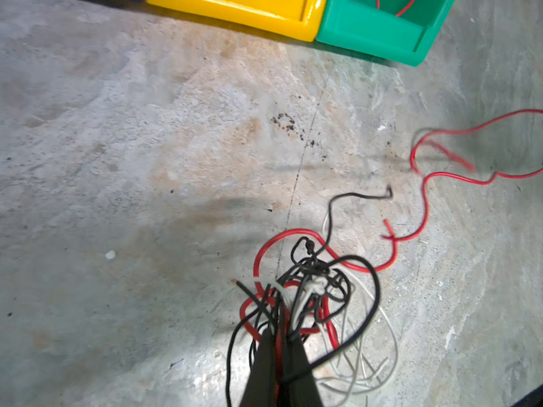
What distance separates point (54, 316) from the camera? Looks like 12.5 cm.
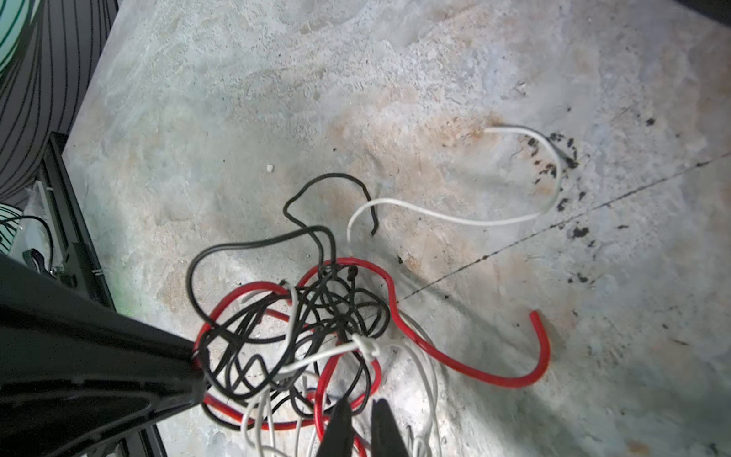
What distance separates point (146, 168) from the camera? Looks like 27.9 cm.
